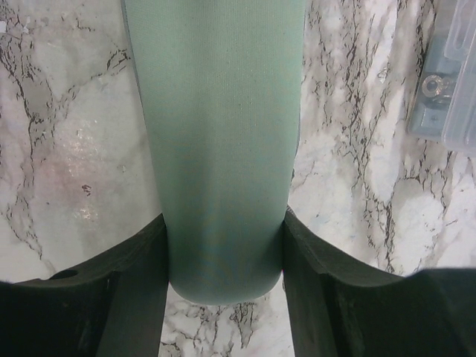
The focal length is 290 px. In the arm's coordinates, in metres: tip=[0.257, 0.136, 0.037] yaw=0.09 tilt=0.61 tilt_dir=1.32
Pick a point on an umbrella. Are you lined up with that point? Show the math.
Umbrella: pixel (223, 134)
Where the gripper would land if lowered vertically: (228, 218)
Offset right in the picture ≈ -0.006 m
Offset up in the picture ≈ 0.047 m
Picture right, in the arm's axes = (cos(yaw), sin(yaw)) = (cos(0.09), sin(0.09)) = (0.996, 0.090)
Picture up, in the arm's axes = (-sin(yaw), cos(yaw)) = (-0.090, 0.996)
Move = offset right · picture right + offset up · picture up = -0.006 · (0.996, 0.090) + 0.047 · (-0.090, 0.996) = (-0.010, 0.046) m
New position = tip + move = (0.257, 0.136) + (-0.010, 0.046) = (0.247, 0.182) m
Length of the move = √((-0.010)² + 0.046²) = 0.047 m
Lined up (within 0.02 m)? 0.047 ≥ 0.02, so no
